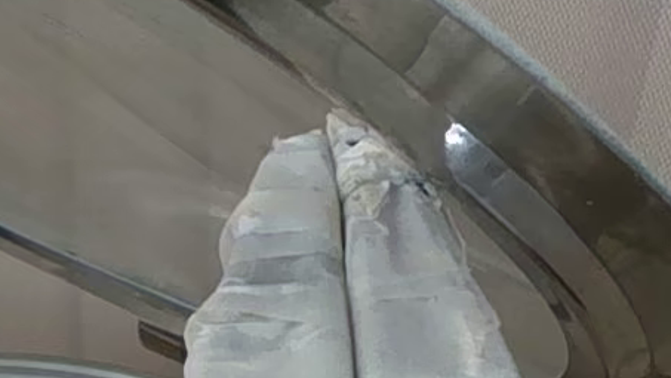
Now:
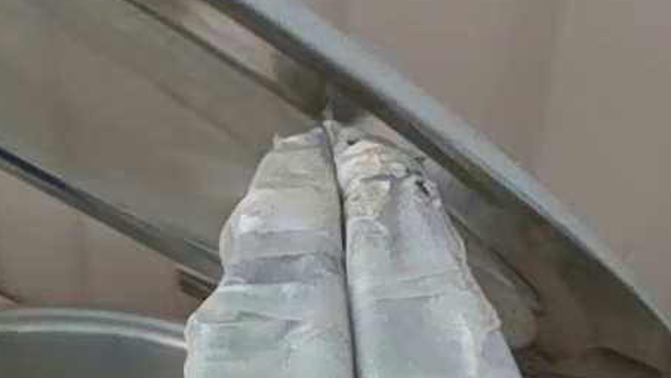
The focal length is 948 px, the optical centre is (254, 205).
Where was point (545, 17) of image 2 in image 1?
[616, 36]
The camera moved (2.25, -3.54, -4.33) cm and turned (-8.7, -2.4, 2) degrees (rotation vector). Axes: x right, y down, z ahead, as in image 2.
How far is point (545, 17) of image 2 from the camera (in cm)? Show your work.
Same point in image 1: (616, 36)
Lens distortion: small
Corrected for the turn = (616, 36) rotated by (8.7, 2.4, -2) degrees = (669, -137)
Shift in y = -137 - 17 = -154 px
Pixels from centre = -137 - 205 = -342 px
Depth = (focal length · move down - pixels from centre · move ahead) / shift = (948 · (-3.54) - (-342) · (-4.33)) / (-154) = (-3355.92 - 1480.86) / (-154) = -4836.78 / (-154) = 31.4 cm
